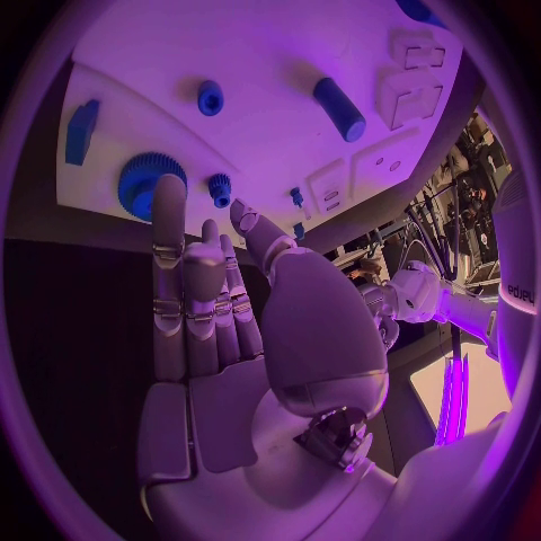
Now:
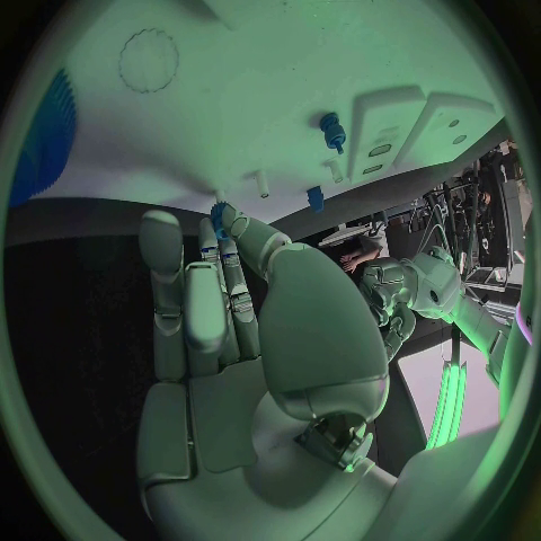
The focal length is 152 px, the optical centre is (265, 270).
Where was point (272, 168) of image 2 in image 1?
[268, 217]
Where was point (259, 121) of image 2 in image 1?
[259, 198]
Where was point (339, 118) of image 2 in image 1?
[299, 188]
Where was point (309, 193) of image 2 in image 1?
[294, 228]
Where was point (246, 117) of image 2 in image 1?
[253, 198]
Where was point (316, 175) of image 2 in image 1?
[296, 217]
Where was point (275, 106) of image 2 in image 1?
[266, 192]
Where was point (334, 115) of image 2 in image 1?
[295, 188]
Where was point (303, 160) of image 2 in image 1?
[285, 210]
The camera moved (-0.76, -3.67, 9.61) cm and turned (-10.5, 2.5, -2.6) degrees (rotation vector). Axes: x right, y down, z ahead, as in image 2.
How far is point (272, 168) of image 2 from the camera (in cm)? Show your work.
Match in image 1: (268, 217)
Lens distortion: too large to triangulate
Estimated depth ≈ 12.0 cm
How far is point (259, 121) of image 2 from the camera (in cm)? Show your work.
Match in image 1: (259, 198)
Lens distortion: too large to triangulate
Estimated depth ≈ 7.0 cm
